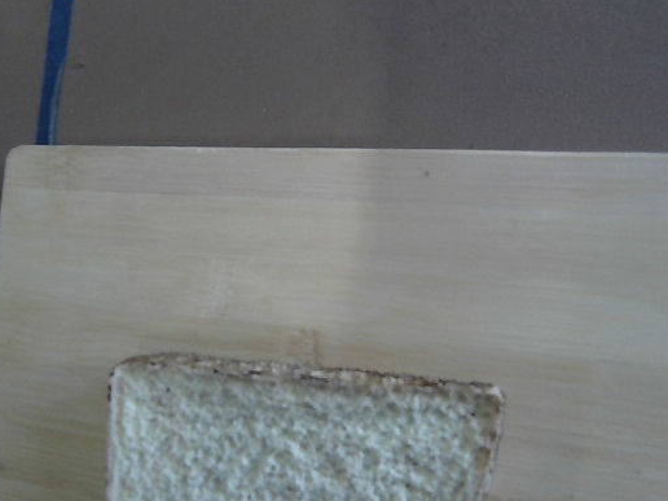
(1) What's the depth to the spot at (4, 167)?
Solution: Maybe 23 cm.
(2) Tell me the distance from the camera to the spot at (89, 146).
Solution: It's about 21 cm away.
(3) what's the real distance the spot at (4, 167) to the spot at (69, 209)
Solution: My estimate is 5 cm.
